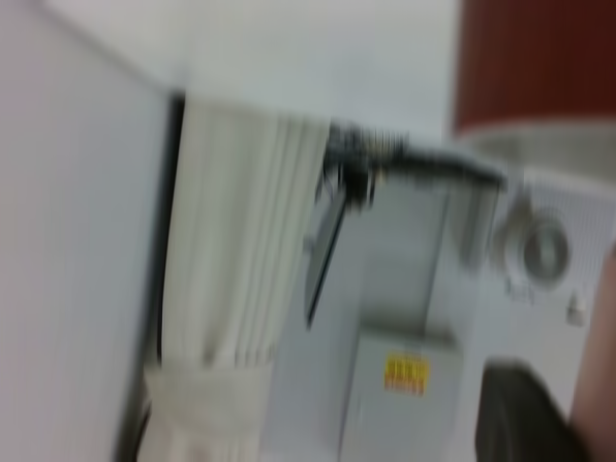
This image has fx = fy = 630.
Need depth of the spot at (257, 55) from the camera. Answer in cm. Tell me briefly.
Somewhere near 44.2 cm.

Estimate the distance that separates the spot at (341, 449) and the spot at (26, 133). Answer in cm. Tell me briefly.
Looks like 294.4 cm.

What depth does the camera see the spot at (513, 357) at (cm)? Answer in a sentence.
Its depth is about 299.3 cm.

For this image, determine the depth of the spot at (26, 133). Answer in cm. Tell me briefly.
Approximately 41.5 cm.

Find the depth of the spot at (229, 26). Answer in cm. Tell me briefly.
37.9 cm.

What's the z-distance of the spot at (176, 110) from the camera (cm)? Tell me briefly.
70.8 cm from the camera.

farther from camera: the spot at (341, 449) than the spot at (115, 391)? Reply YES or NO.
YES

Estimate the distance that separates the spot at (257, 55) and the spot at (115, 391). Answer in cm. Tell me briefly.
Around 42.5 cm, point to point.

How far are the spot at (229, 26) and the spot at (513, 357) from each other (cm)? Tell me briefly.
289.5 cm or so.

